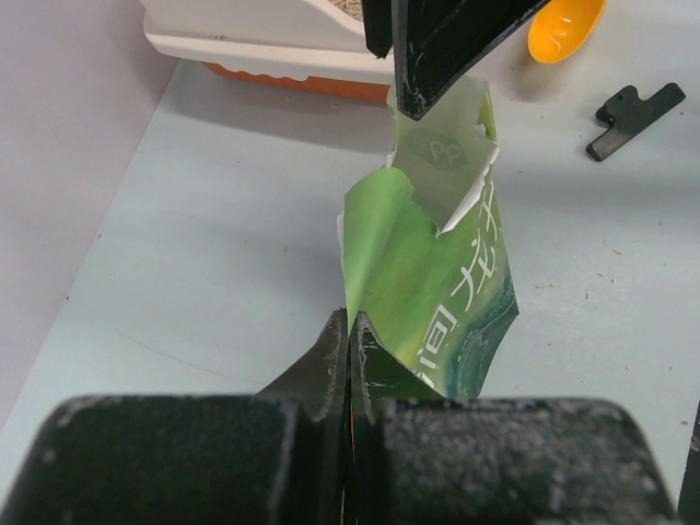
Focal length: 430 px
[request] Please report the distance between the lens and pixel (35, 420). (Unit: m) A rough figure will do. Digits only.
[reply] 0.54
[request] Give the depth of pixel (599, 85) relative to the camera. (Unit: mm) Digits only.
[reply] 445
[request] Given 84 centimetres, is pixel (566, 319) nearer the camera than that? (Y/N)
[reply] Y
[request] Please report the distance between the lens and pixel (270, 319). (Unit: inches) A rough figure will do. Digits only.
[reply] 19
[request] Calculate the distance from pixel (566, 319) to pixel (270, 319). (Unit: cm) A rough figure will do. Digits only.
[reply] 31
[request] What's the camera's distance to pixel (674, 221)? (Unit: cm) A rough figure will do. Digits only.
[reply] 39
